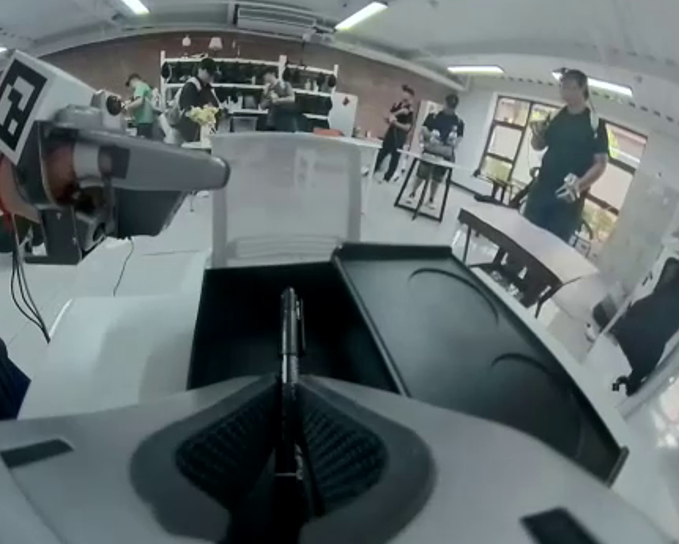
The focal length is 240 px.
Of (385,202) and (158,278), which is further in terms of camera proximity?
(385,202)

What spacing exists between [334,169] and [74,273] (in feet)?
5.862

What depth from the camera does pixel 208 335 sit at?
0.163 metres

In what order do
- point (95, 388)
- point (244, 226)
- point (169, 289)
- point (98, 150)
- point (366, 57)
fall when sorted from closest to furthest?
point (98, 150), point (95, 388), point (244, 226), point (169, 289), point (366, 57)

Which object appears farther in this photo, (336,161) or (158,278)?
(158,278)

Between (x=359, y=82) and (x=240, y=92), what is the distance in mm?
2389

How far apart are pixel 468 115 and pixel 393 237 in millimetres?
5134

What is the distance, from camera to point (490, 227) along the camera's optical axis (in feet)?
3.611

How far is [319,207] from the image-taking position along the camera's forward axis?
71.2cm

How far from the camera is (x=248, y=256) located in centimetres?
67.2

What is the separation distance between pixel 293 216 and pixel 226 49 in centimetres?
431.3

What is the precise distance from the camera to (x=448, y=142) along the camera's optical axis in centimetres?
287.7

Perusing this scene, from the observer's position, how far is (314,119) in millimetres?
3878

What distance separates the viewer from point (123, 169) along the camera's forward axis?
3.98 inches

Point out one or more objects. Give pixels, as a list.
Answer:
- black pen (290, 327)

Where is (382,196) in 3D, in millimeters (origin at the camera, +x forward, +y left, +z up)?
(3496, -662, 1130)

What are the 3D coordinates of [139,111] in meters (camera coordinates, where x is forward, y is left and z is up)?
(1.923, 2.439, 2.047)

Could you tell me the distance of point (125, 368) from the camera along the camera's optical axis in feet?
0.470
